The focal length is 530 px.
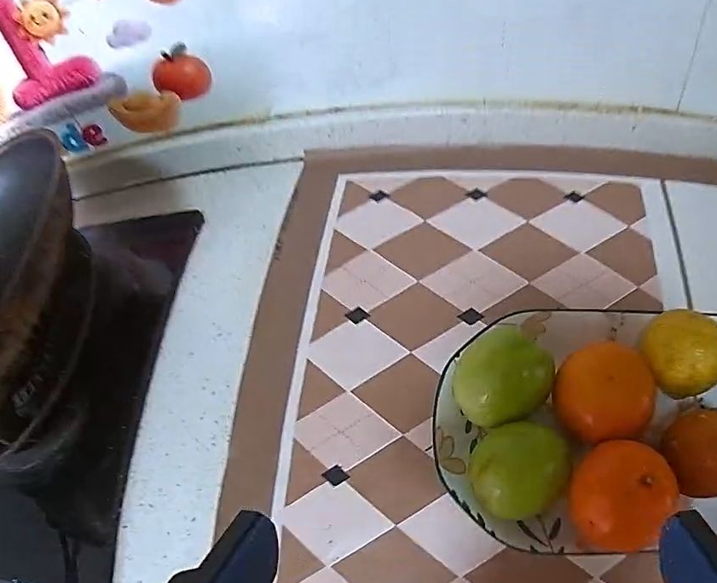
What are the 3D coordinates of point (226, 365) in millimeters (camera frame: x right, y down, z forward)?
(-104, 54, 397)

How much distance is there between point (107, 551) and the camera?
333mm

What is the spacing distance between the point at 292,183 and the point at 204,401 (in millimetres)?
217

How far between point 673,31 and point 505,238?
8.90 inches

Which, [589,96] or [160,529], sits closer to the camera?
[160,529]

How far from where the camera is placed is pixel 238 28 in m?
0.400

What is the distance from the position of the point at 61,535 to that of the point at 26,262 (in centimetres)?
22.0

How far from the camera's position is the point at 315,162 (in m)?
0.499

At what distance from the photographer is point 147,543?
0.334 meters

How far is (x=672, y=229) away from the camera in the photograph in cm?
37.4

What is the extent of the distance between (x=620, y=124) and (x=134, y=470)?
49.8 centimetres

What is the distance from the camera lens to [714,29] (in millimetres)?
308

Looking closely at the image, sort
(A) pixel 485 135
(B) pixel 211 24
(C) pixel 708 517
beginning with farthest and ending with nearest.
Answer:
(A) pixel 485 135 > (B) pixel 211 24 > (C) pixel 708 517

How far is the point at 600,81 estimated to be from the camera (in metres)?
0.388

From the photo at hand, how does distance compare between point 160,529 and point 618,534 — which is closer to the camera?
point 618,534

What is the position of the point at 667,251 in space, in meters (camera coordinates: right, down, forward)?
(0.242, -0.039, 0.364)

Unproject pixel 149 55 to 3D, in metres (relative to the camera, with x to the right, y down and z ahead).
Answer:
(-0.202, -0.221, 0.427)

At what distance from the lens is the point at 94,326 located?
449mm

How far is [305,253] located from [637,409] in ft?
0.939

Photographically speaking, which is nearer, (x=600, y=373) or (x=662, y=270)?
(x=600, y=373)

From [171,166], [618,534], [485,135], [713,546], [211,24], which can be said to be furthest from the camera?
[171,166]

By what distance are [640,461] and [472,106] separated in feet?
1.078

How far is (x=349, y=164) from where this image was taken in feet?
1.596
